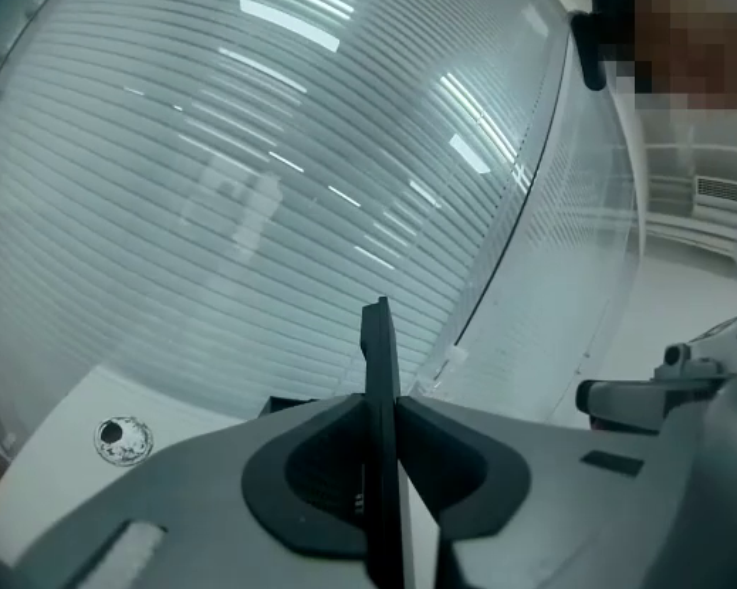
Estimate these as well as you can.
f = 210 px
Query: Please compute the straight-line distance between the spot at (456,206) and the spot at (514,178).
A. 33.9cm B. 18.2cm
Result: B.
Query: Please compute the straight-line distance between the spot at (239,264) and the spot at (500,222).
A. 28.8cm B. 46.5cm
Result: B.
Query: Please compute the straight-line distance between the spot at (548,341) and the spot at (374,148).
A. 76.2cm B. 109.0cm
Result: A.
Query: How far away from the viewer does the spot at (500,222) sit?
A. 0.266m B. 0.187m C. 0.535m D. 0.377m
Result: D.
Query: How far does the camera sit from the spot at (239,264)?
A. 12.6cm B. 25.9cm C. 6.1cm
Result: B.
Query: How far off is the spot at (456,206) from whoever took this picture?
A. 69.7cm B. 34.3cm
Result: B.
